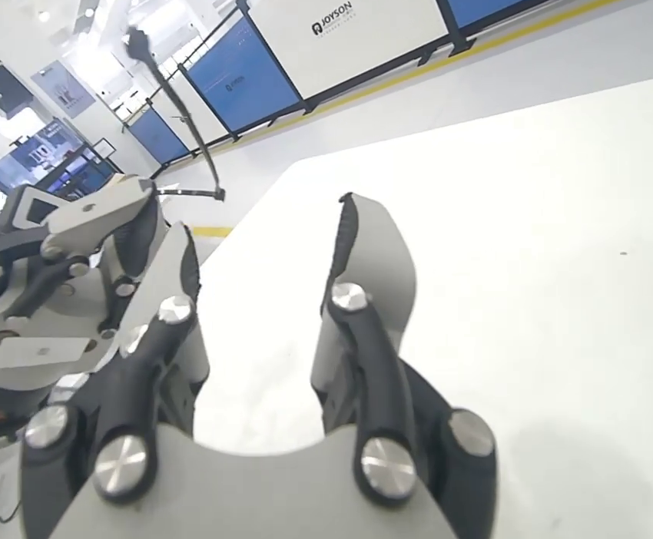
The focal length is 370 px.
> Let me know the depth of the surface at (522, 38). Measure in feet. Digits only.
6.0
> Let me know the depth of the surface at (7, 511). Measure in feet. Digits only.
5.2
> Let me know the depth of the surface at (553, 34). Measure in feet. Digits only.
5.7
